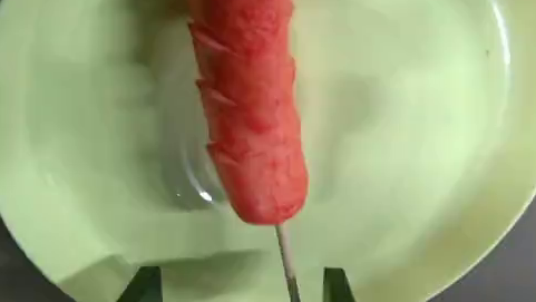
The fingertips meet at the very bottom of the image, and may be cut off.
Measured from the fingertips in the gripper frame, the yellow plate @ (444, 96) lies 7 centimetres to the right, 7 centimetres up and 1 centimetre forward.
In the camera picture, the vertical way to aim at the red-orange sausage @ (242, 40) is up.
